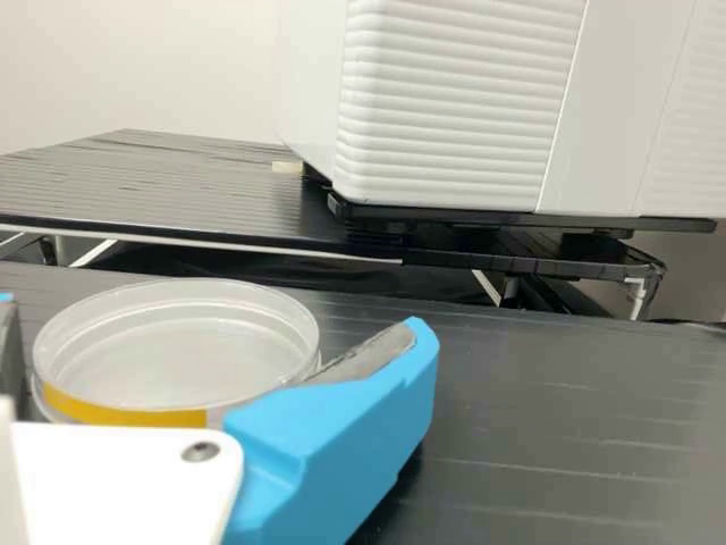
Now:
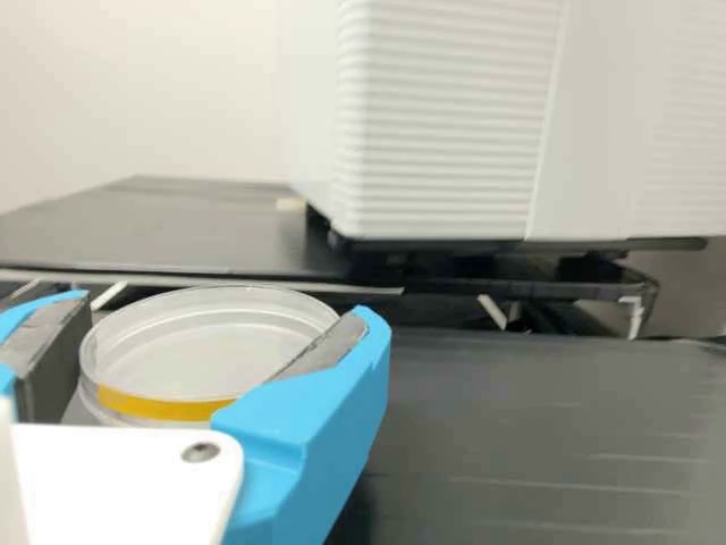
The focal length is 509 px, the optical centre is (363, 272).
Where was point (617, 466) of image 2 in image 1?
[627, 456]
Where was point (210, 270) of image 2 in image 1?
[202, 231]
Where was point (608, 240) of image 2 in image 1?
[619, 216]
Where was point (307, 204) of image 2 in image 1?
[305, 168]
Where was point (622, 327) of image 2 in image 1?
[623, 308]
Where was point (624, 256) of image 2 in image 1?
[630, 235]
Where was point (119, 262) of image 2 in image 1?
[106, 219]
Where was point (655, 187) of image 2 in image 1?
[671, 165]
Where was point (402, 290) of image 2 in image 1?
[400, 261]
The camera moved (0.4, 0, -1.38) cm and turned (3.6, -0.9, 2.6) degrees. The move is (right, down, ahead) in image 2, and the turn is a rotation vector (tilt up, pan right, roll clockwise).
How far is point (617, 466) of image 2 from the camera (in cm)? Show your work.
Match in image 1: (627, 456)
Lens distortion: small
Corrected for the turn = (627, 456) rotated by (-3.6, 0.9, -2.6) degrees = (653, 482)
Shift in x = 653 - 617 = 36 px
Pixels from centre = 653 - 363 = 290 px
Depth = (focal length * move right - pixels from centre * move ahead) / shift = (509 * 0.4 - 290 * (-1.38)) / 36 = (203.6 - (-400.2)) / 36 = 603.8 / 36 = 16.8 cm
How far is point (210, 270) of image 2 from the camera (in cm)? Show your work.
Match in image 1: (202, 231)
Lens distortion: small
Corrected for the turn = (202, 231) rotated by (-3.6, 0.9, -2.6) degrees = (210, 270)
Shift in x = 210 - 210 = 0 px, too small to triangulate
Depth by eye: about 37.3 cm
